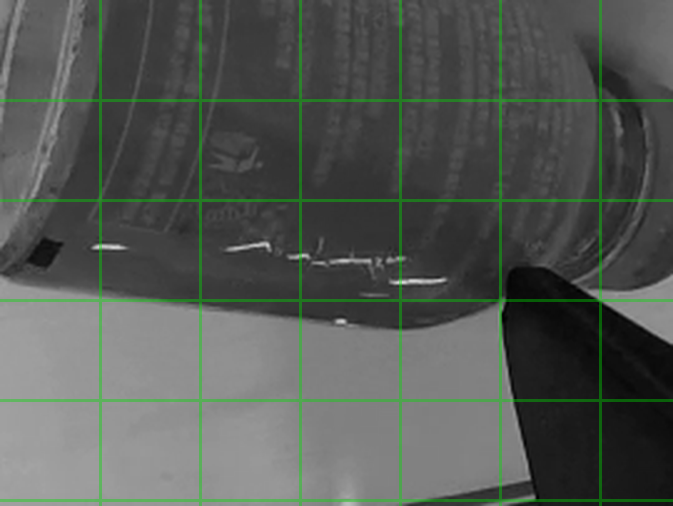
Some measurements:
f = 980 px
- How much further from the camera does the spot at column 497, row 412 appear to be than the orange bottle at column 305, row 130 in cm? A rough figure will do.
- Around 15 centimeters deeper.
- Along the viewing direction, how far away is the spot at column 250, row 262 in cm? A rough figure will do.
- About 14 centimeters from the camera.
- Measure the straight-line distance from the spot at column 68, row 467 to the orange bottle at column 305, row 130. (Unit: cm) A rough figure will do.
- Looks like 22 centimeters.
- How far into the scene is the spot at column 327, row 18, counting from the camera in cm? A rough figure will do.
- Roughly 13 centimeters from the viewpoint.
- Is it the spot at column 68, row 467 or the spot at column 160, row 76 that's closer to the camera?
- That would be the spot at column 160, row 76.
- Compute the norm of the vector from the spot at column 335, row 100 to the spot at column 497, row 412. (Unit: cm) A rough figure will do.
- Around 17 centimeters.
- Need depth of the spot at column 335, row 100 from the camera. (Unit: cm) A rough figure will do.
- Looks like 13 centimeters.
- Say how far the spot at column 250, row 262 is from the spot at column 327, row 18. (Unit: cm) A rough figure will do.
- They're about 4 centimeters apart.
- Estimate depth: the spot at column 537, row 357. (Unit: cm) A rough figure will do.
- 13 centimeters or so.
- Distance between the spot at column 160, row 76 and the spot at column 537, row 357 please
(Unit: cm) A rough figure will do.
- Around 6 centimeters.
